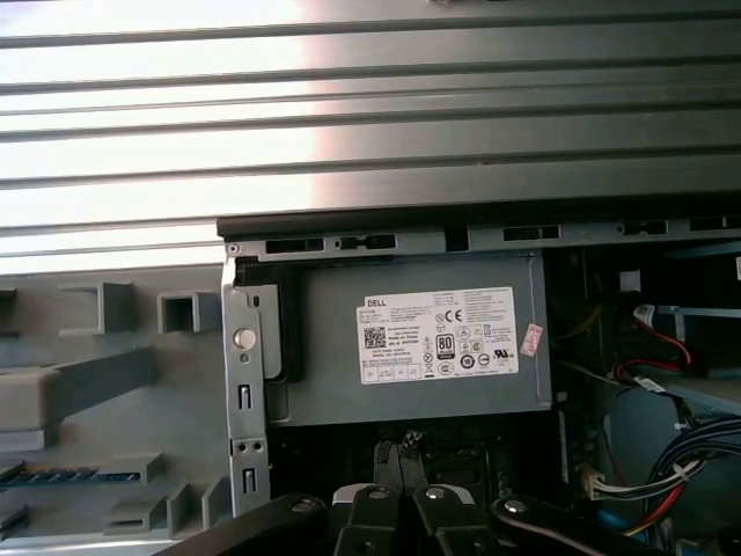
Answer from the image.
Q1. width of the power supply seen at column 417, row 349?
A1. 8.2 cm

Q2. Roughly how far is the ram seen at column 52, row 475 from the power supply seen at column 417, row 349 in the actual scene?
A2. 32.7 cm

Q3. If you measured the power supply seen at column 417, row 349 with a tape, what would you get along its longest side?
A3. 15.3 cm

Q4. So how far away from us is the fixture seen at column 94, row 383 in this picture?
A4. 28.4 cm

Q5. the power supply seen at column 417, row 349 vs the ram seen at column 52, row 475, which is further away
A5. the ram

